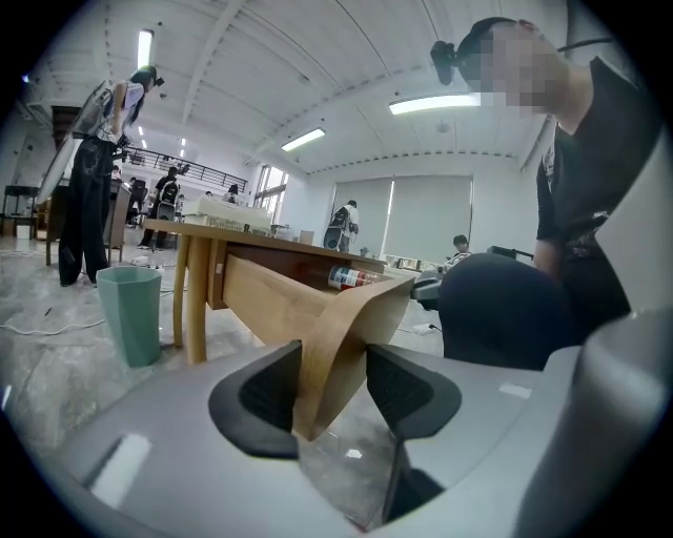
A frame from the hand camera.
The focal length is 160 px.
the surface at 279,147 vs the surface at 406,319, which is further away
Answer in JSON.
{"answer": "surface at 279,147"}
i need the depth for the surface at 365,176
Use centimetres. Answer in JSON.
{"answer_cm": 380}
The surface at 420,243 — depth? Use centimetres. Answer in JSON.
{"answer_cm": 317}
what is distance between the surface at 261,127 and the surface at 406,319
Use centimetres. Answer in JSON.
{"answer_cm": 442}
